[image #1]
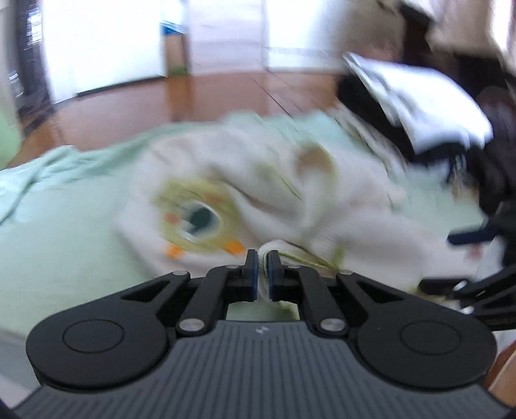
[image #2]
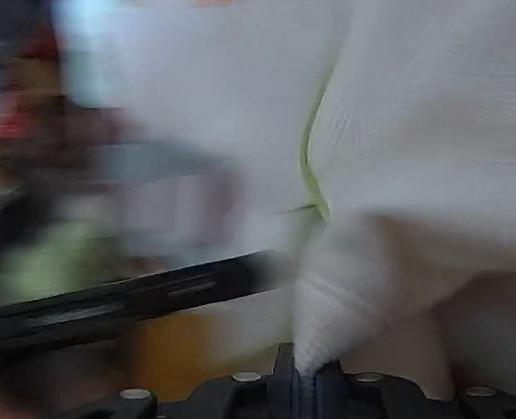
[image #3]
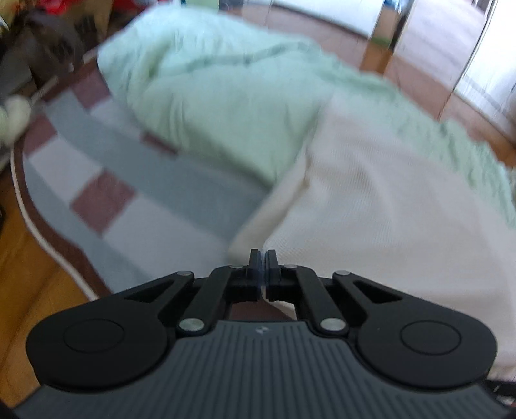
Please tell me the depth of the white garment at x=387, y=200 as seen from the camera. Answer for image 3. 0.232 meters
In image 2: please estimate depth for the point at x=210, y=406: 0.087 meters
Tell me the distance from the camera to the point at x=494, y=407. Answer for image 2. 0.080 meters
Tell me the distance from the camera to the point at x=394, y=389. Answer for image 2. 0.092 meters
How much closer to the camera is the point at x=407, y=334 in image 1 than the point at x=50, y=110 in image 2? 0.745 meters
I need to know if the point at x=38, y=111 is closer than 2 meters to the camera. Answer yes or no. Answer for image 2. yes
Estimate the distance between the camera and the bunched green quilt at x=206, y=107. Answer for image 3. 0.278 meters
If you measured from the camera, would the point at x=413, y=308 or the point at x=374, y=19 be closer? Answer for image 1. the point at x=413, y=308
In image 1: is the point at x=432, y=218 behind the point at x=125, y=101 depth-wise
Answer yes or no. no
